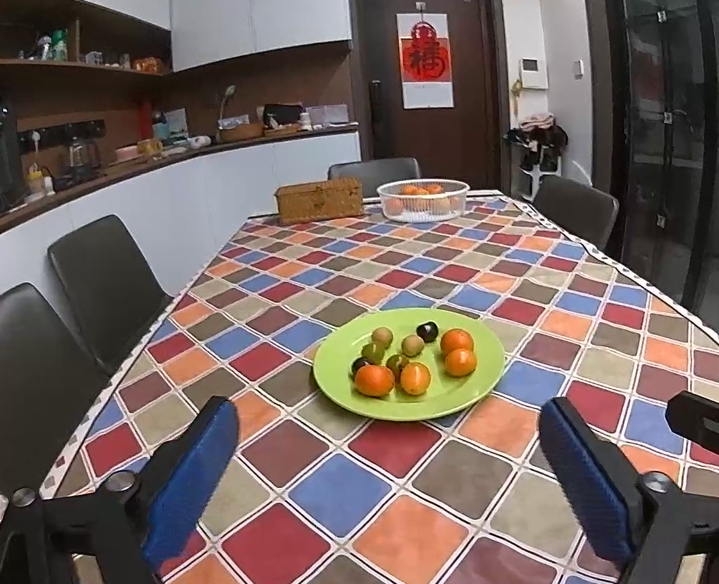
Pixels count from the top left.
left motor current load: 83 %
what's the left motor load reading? the left motor load is at 83%.
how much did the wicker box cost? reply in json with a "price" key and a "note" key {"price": null, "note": "can't tell the price from a photo"}
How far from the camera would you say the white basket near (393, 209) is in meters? 1.06
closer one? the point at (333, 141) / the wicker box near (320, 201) wicker box near (320, 201)
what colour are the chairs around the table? dark grey or black
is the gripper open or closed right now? it's open
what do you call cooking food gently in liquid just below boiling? simmering
